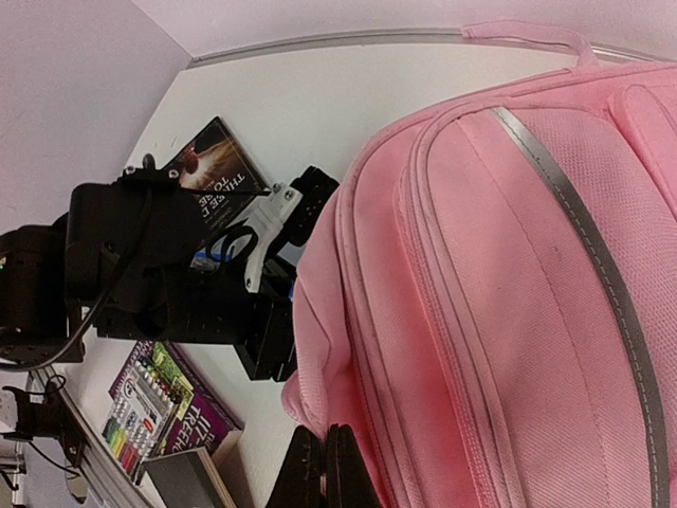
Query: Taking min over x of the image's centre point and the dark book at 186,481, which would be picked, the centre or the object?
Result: The object.
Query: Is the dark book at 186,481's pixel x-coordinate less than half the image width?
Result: Yes.
